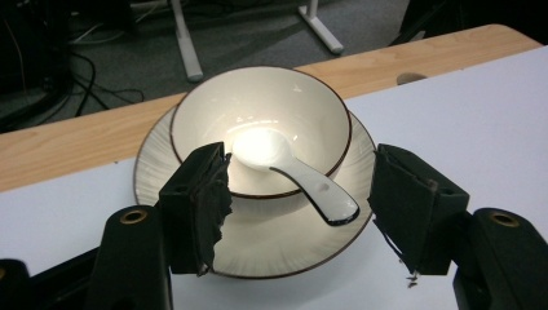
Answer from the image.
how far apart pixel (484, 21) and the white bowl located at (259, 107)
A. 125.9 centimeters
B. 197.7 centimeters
A. 125.9 centimeters
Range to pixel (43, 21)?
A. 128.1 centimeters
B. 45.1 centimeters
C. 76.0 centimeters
A. 128.1 centimeters
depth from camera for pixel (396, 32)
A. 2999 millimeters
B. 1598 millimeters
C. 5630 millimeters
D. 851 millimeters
B. 1598 millimeters
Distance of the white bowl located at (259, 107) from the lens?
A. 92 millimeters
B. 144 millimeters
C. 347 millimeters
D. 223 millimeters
D. 223 millimeters
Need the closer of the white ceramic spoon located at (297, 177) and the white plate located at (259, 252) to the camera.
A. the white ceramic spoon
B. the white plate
A. the white ceramic spoon
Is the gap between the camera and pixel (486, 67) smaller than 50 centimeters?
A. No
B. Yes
B. Yes
